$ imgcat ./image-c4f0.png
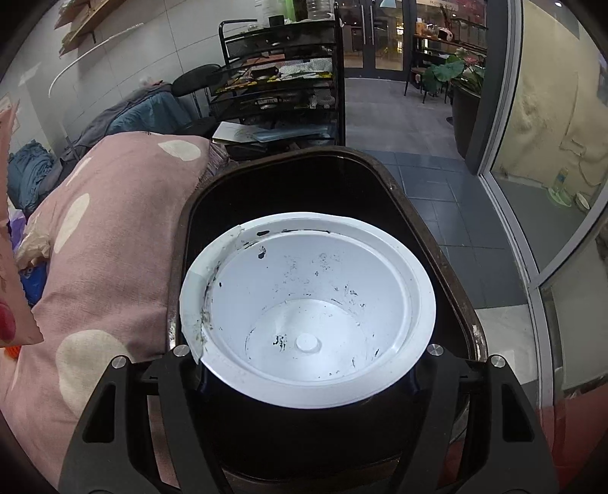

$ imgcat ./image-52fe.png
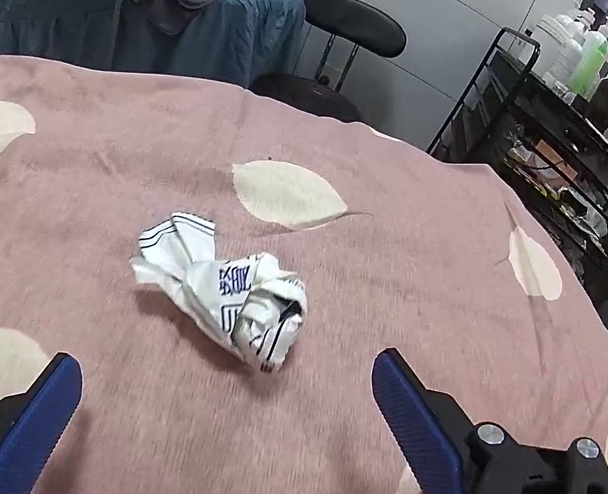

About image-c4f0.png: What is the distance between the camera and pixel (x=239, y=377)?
6.1 centimetres
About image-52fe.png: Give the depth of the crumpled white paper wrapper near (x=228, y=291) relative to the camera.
13.8 centimetres
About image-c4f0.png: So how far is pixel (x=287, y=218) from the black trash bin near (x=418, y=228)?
11.2 centimetres
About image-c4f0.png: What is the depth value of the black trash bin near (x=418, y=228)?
17.1 centimetres
